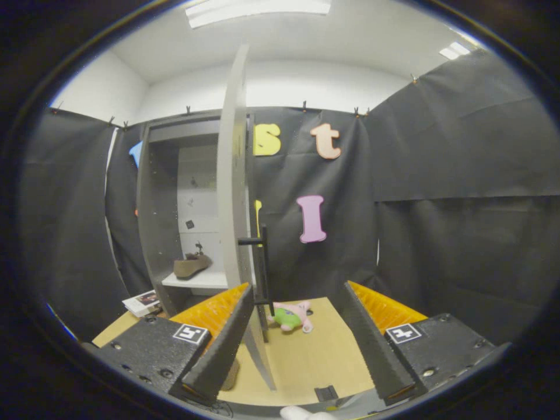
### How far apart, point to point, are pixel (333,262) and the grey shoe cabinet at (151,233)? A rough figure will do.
1017mm

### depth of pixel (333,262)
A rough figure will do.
1110mm

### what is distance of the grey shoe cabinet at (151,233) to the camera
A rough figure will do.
556mm

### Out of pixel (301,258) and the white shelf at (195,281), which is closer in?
the white shelf at (195,281)

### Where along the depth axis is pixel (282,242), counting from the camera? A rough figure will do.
1101mm

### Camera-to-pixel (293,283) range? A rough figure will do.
1101mm

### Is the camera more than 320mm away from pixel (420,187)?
yes

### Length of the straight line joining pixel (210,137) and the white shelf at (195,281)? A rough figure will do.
581mm

